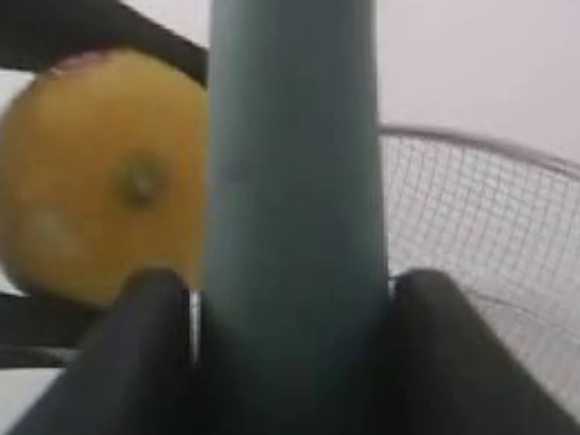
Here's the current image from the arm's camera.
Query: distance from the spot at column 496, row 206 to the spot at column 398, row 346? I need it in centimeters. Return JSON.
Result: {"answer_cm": 44.3}
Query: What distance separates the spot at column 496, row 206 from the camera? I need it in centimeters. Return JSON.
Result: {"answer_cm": 54.0}
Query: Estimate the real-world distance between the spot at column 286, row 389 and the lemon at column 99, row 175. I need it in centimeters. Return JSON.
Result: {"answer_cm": 12.7}
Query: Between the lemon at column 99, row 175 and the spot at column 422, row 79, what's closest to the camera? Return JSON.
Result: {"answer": "lemon at column 99, row 175"}
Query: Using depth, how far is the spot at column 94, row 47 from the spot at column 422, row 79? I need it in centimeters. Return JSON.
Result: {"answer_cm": 44.5}
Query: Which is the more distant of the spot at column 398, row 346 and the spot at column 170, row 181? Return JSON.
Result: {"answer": "spot at column 170, row 181"}
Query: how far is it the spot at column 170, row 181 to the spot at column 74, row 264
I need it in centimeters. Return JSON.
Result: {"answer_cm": 2.5}
